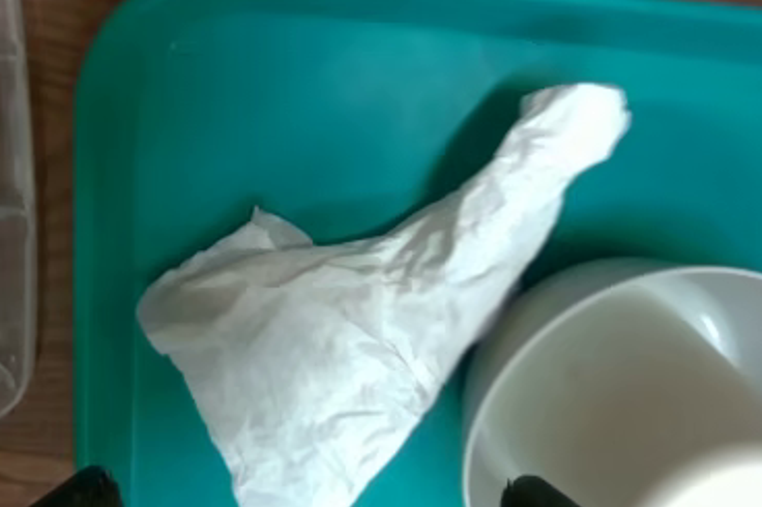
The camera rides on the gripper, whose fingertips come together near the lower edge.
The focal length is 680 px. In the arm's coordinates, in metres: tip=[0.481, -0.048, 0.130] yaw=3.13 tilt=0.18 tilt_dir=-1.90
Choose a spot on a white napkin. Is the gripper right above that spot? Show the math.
White napkin: at (315, 336)
Where the gripper would land: (291, 263)
Gap right in the picture ≈ 0.007 m
Gap up in the picture ≈ -0.022 m
Picture right, in the arm's axes = (cos(yaw), sin(yaw)) = (cos(3.13), sin(3.13)) = (-1.000, 0.012)
Picture up, in the arm's axes = (-sin(yaw), cos(yaw)) = (-0.012, -1.000)
Move = gap right × picture right + gap up × picture up = 0.007 × (-1.000, 0.012) + (-0.022) × (-0.012, -1.000) = (-0.007, 0.022) m
Target = tip + move = (0.481, -0.048) + (-0.007, 0.022) = (0.474, -0.026) m
Length of the move = √((-0.007)² + 0.022²) = 0.023 m
Lined up (within 0.02 m)? 0.023 ≥ 0.02, so no
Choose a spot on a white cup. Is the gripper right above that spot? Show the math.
White cup: at (669, 390)
Where the gripper would land: (291, 263)
Gap right in the picture ≈ 0.094 m
Gap up in the picture ≈ -0.018 m
Picture right, in the arm's axes = (cos(yaw), sin(yaw)) = (cos(3.13), sin(3.13)) = (-1.000, 0.012)
Picture up, in the arm's axes = (-sin(yaw), cos(yaw)) = (-0.012, -1.000)
Move = gap right × picture right + gap up × picture up = 0.094 × (-1.000, 0.012) + (-0.018) × (-0.012, -1.000) = (-0.094, 0.019) m
Target = tip + move = (0.481, -0.048) + (-0.094, 0.019) = (0.387, -0.029) m
Length of the move = √((-0.094)² + 0.019²) = 0.096 m
Lined up (within 0.02 m)? 0.096 ≥ 0.02, so no
